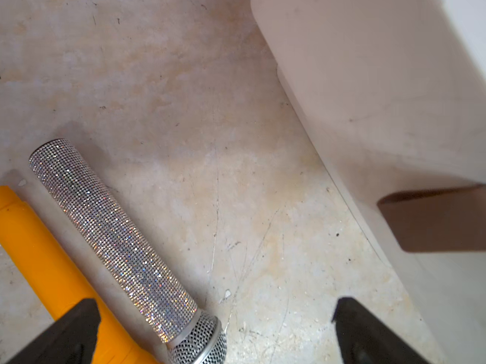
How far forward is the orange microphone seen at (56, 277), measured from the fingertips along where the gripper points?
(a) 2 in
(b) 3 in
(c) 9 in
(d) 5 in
b

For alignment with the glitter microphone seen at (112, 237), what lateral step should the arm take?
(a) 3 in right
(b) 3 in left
b

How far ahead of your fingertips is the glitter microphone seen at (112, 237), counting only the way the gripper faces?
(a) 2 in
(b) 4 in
b

